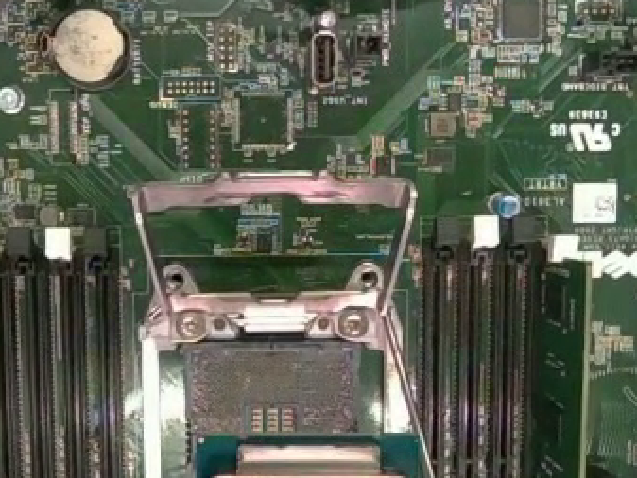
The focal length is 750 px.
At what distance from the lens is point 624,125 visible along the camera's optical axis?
0.744 ft

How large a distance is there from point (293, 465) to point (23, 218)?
11.5cm

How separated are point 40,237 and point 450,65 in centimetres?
12.9

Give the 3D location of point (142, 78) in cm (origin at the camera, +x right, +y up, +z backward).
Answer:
(-5.1, 4.7, -21.4)

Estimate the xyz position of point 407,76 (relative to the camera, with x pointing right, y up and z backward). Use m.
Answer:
(0.026, 0.047, -0.221)

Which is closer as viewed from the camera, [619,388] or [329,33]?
[329,33]

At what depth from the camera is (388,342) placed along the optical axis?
0.22 m

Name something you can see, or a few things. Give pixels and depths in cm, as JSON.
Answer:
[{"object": "green motherboard", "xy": [229, 99], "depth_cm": 21.7}, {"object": "open socket", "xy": [269, 390], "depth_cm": 21.8}, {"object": "round coin battery", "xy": [84, 48], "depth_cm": 20.6}]

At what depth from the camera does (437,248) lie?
0.22 meters

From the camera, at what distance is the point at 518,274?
0.728 feet

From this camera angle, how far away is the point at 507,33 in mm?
222

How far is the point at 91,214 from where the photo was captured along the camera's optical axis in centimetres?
21.6

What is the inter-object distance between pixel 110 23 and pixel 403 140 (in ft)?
0.30

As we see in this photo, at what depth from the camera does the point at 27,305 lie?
0.698 ft

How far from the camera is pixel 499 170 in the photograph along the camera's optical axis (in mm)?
225

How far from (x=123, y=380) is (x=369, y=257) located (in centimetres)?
8.1
